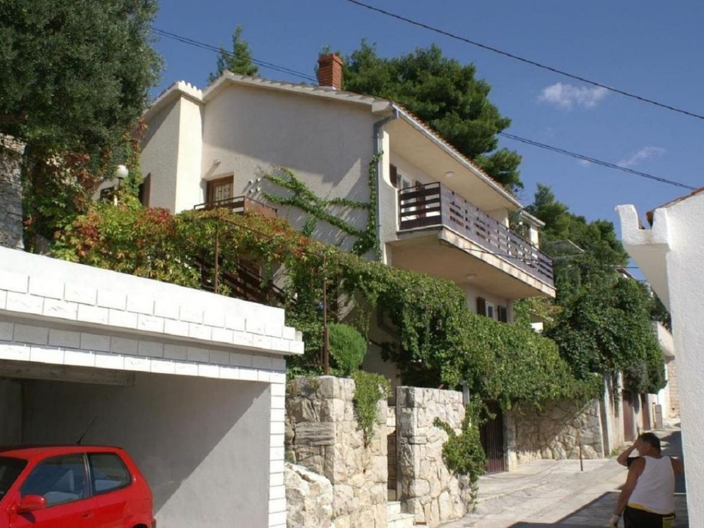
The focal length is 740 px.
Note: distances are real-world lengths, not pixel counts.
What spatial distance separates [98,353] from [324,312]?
5.91 m

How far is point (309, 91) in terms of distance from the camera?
66.5 ft

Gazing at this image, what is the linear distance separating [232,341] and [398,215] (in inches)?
395

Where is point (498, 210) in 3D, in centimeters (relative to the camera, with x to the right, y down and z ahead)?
(528, -191, 2672)

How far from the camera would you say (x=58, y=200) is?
17.2m

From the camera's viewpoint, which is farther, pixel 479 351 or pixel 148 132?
pixel 148 132

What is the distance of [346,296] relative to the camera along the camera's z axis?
17266 millimetres

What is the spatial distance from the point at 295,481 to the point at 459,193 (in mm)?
16342

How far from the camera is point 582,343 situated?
76.8ft

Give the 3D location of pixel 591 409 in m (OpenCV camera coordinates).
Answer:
(7.33, 4.45, 22.85)

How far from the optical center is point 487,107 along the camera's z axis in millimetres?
35570

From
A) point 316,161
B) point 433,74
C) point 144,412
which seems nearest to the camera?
point 144,412

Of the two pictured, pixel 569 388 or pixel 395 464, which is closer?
pixel 395 464

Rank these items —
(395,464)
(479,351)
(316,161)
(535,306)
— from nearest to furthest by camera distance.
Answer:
(395,464)
(479,351)
(316,161)
(535,306)

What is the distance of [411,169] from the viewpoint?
2222 centimetres

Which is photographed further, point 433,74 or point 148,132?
point 433,74

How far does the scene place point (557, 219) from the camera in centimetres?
4645

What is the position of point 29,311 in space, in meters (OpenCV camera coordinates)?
(-3.11, 0.46, 7.08)

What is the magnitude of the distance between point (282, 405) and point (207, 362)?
1409 millimetres

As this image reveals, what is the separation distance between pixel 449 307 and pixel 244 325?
767 centimetres

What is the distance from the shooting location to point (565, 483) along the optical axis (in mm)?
17845

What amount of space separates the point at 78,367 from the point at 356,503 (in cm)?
469

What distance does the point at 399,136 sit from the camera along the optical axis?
66.8 feet
